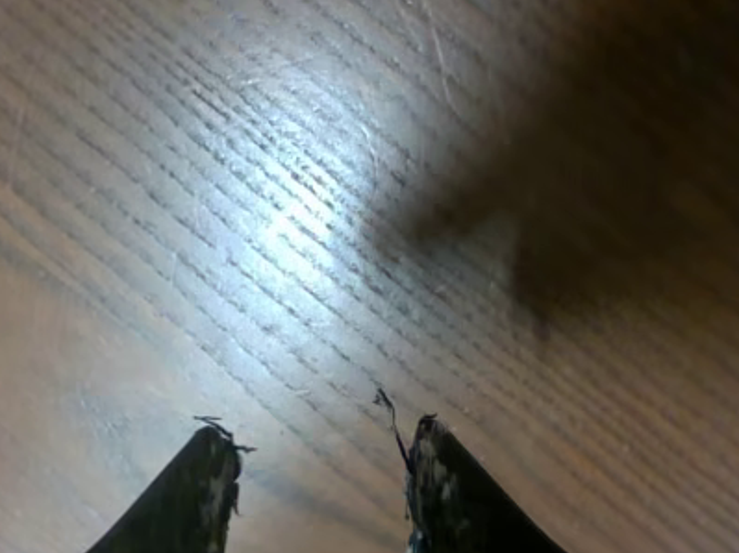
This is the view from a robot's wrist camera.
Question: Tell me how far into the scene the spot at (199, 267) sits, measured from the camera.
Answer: Depth: 5.0 in.

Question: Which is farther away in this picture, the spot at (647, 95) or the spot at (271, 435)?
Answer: The spot at (271, 435) is further away.

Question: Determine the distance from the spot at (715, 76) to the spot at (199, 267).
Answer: Just about 3.8 in.

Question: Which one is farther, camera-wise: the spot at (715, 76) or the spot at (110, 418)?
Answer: the spot at (110, 418)

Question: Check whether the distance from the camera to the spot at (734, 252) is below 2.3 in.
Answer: No.

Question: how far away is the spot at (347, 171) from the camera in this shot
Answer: It's 4.3 in away.

